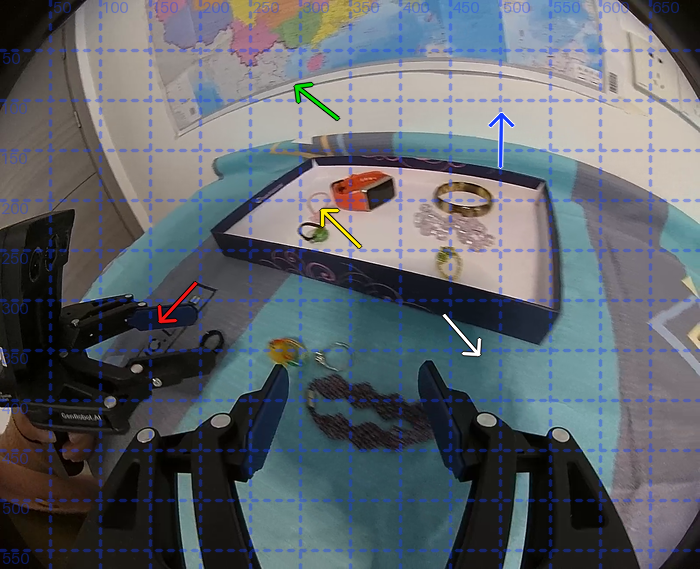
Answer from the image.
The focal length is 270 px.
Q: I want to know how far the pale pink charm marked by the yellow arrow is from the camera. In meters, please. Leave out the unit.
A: 0.272
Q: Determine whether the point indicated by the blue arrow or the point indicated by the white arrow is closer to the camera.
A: point indicated by the white arrow
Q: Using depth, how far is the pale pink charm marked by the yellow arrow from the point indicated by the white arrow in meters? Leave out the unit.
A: 0.212
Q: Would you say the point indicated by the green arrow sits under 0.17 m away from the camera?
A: No.
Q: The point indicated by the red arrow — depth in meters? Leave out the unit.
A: 0.170
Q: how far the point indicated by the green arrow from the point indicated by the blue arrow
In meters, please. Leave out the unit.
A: 0.316
